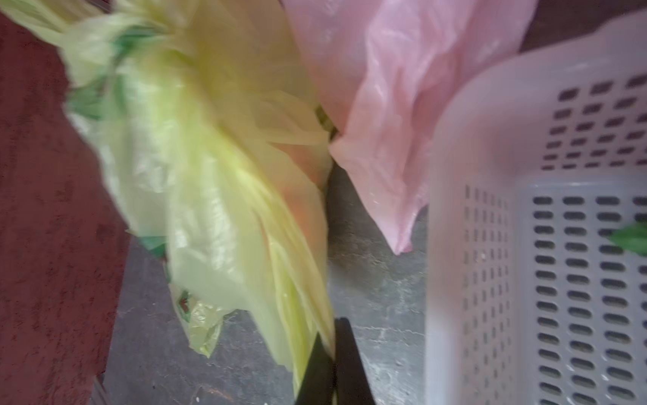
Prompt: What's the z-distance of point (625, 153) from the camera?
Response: 13.7 cm

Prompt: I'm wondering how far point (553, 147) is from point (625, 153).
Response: 3.5 cm

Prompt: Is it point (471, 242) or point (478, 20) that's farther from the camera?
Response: Point (471, 242)

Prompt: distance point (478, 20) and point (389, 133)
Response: 5.7 cm

